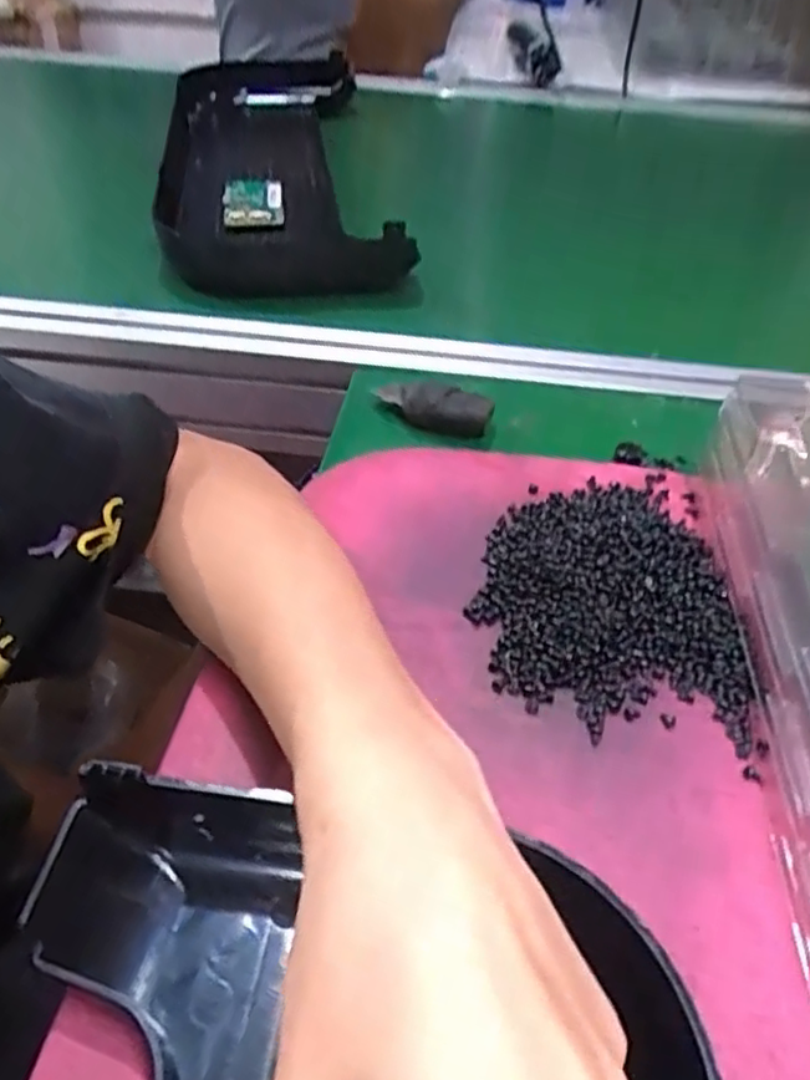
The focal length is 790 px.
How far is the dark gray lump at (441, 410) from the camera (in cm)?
45.6
